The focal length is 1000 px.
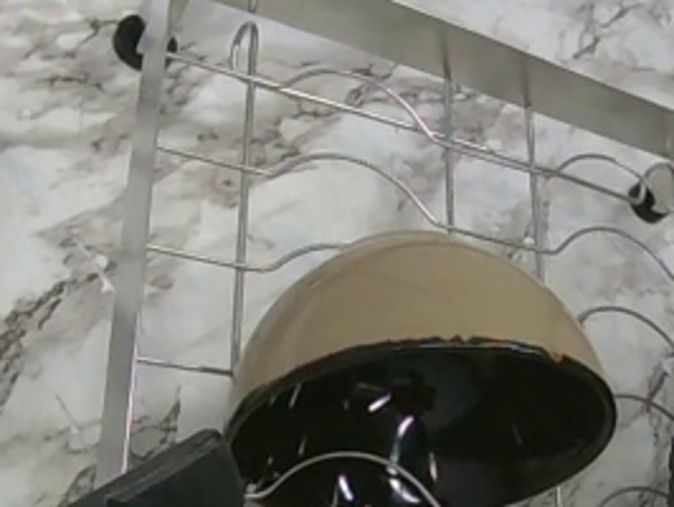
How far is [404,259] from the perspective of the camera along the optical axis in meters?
0.265

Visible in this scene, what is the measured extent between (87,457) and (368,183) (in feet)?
0.555

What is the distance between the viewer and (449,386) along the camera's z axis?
295mm

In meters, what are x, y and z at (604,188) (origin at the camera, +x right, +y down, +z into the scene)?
(0.138, -0.034, 0.501)

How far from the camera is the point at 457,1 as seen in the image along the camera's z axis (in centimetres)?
51.8

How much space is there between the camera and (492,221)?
0.457 meters

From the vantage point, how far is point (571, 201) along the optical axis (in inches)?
19.15

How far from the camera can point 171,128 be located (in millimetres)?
405

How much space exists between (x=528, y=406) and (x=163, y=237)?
15.8cm

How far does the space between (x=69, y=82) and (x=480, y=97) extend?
19.4cm

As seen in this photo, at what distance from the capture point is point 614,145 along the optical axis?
52.2 cm

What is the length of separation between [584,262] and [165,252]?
0.204 metres

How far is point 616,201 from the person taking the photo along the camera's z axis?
503 mm

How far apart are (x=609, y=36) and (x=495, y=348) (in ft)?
1.231

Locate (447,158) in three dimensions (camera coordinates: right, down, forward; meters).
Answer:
(0.052, -0.043, 0.460)

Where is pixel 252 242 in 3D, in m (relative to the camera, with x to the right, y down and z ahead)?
(-0.031, -0.004, 0.396)

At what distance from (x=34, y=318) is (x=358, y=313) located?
0.142 meters

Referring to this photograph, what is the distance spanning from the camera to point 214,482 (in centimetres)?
13.8
